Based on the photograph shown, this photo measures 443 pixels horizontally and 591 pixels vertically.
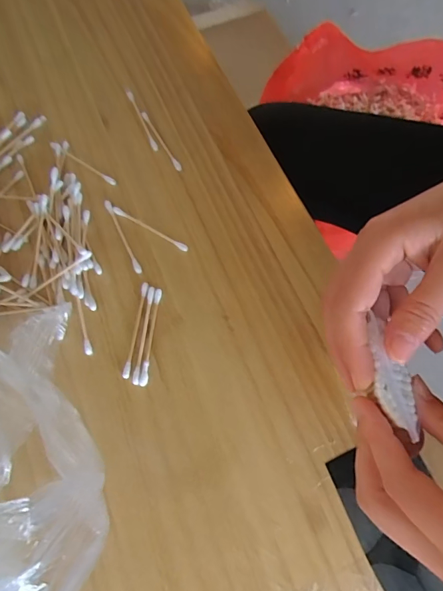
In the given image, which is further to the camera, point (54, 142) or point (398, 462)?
point (54, 142)

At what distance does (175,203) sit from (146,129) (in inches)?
3.26

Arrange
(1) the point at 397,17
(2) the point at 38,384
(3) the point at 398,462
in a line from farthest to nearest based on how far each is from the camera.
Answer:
(1) the point at 397,17, (2) the point at 38,384, (3) the point at 398,462

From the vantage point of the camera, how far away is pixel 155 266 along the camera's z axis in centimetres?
30.3

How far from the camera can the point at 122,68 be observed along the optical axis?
374mm

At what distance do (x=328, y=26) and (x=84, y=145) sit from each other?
18.85 inches

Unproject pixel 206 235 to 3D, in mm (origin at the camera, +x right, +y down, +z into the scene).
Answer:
(-12, -49, 313)

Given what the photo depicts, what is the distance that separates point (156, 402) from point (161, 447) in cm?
2.9

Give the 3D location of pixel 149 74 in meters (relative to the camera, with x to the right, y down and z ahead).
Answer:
(-0.069, -0.214, 0.371)

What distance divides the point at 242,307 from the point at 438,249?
141mm

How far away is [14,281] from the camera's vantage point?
11.76 inches

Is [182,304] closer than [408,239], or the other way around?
[408,239]

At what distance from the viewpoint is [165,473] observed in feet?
0.83

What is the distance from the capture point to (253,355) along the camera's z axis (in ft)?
0.92

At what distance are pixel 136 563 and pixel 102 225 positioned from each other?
243 millimetres

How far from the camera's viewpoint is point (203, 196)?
0.32 metres

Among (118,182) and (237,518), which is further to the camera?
(118,182)

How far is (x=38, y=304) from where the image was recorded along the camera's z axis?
289 millimetres

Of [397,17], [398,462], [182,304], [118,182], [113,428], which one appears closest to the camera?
[398,462]

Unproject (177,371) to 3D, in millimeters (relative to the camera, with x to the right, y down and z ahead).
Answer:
(-31, 54, 276)

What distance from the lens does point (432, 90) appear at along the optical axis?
0.77 m

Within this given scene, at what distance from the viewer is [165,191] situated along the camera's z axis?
329 millimetres
